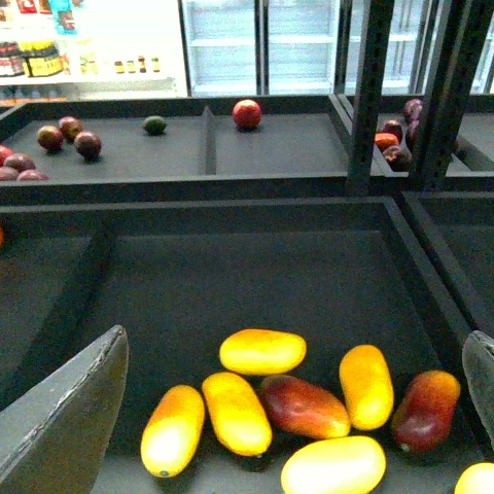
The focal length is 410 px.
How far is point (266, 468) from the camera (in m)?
0.480
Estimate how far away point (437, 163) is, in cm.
84.8
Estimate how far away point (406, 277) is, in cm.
75.5
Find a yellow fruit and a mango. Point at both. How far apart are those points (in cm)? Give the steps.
Yellow fruit: at (342, 465), depth: about 44.3 cm
Mango: at (253, 352), depth: about 57.8 cm
Gap across the image: about 13.5 cm
Depth gap = 57.8 - 44.3 = 13.5 cm
Straight-line distance = sqrt(gap across the image^2 + depth gap^2) = sqrt(13.5^2 + 13.5^2) = 19.1 cm
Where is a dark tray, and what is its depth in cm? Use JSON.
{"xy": [372, 283], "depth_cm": 76.7}
